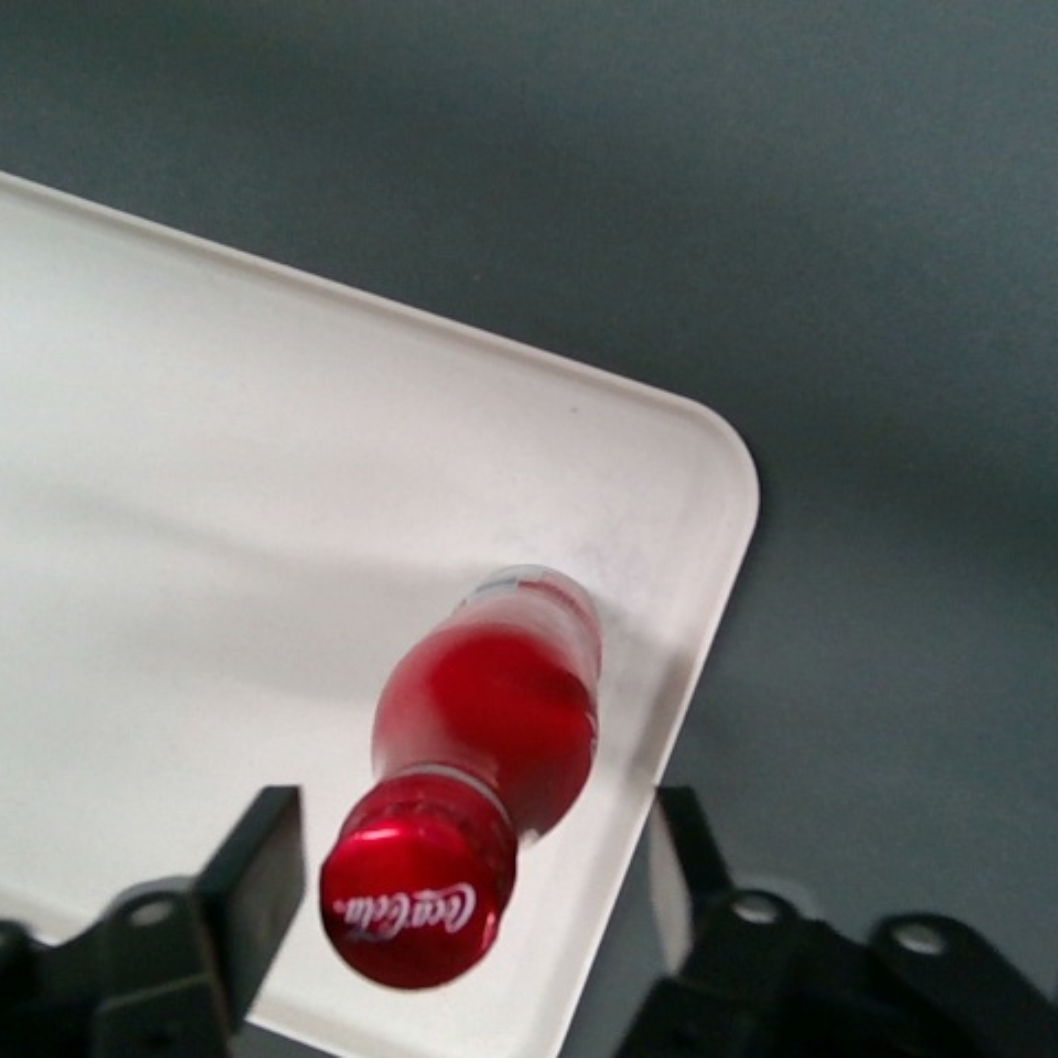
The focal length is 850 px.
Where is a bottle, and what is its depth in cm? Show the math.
Location: (488, 715)
Endpoints: (373, 730), (557, 821)
Size in pixels = √((557 - 373)² + (821 - 730)²) = 205 px
True size ≈ 4.4 cm
Distance from the camera = focal length · true size / size in pixels = 850 · 4.4 / 205 = 18.2 cm
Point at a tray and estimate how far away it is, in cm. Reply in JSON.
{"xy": [148, 486], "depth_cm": 31.6}
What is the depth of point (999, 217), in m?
0.292
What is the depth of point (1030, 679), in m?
0.301
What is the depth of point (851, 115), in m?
0.293
